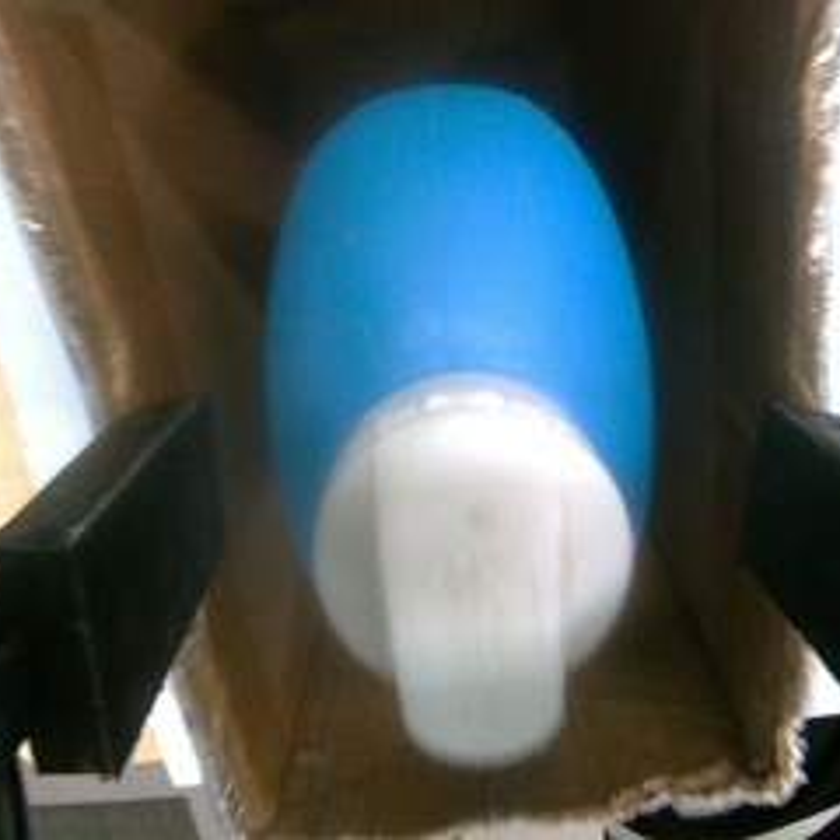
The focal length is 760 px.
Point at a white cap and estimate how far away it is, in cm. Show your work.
Position in the image: (474, 530)
Edge pixels: (373, 413), (565, 680)
Size in pixels = √((565 − 373)² + (680 − 413)²) = 329 px
Actual size ≈ 3.2 cm
Depth = focal length × actual size ÷ size in pixels = 760 × 3.2 ÷ 329 = 7.4 cm
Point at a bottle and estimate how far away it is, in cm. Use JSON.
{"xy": [460, 365], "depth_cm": 8.6}
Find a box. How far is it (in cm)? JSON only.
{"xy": [162, 103], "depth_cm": 13.5}
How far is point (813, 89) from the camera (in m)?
0.088
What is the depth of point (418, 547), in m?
0.071
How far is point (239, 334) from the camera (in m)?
0.159
